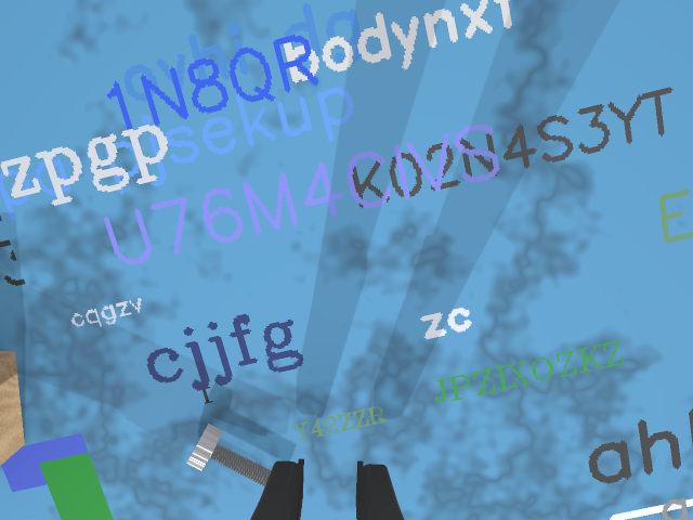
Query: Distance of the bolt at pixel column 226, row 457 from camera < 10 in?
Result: yes
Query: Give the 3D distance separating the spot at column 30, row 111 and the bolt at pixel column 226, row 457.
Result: about 4.3 in
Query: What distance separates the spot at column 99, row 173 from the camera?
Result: about 5.4 in
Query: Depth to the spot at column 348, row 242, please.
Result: about 5.5 in
